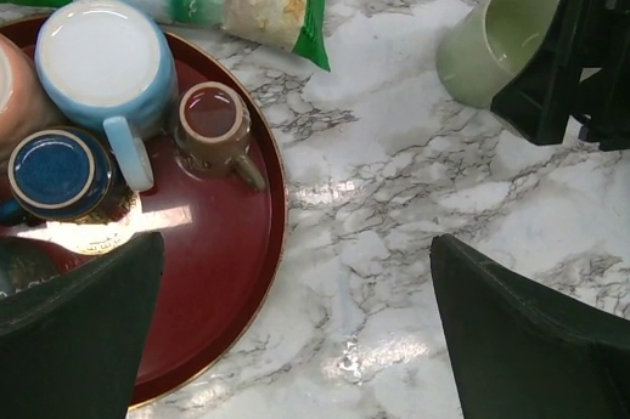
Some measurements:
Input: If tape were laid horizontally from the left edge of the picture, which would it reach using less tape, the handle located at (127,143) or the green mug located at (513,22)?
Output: The handle.
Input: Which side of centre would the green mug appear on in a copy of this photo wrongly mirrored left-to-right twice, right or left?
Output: Right.
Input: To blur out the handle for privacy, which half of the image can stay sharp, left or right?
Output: Right.
